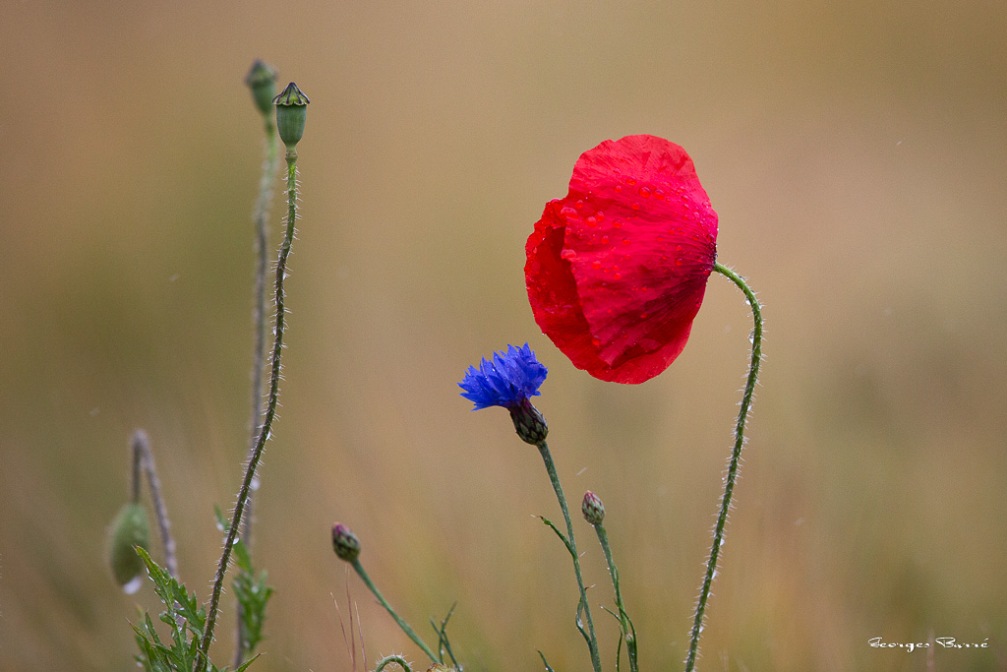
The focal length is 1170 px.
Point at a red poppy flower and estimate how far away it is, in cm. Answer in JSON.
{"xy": [623, 258], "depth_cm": 25.2}
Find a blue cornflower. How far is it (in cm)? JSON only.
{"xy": [509, 389], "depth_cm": 27.0}
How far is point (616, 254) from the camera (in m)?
0.252
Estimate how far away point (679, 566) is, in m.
0.398
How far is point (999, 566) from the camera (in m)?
0.399
